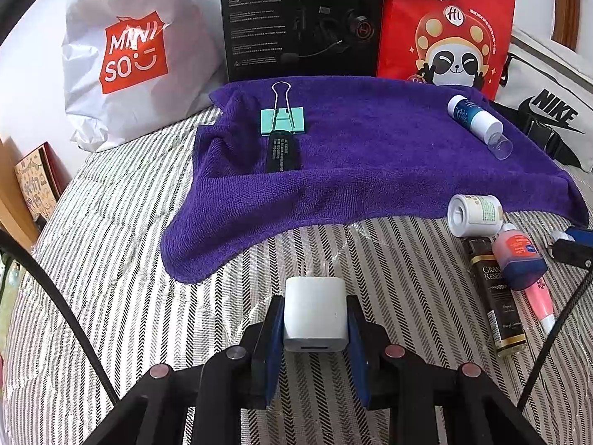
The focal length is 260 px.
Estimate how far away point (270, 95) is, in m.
0.26
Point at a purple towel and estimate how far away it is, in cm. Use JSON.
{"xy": [381, 147], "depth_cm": 21.6}
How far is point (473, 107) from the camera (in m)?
0.24
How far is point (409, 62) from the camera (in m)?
0.28
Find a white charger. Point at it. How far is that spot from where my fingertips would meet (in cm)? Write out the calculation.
Where the fingertips would meet: pixel (313, 305), depth ≈ 13.1 cm
White charger: pixel (314, 307), depth ≈ 10.3 cm
Ahead = object depth - fingertip depth = 10.3 - 13.1 = -2.8 cm
Right of the fingertips ≈ 0.1 cm
Down from the fingertips ≈ -0.6 cm
Distance = √(ahead² + right² + down²) = √((-2.8)² + 0.1² + (-0.6)²) = 2.9 cm
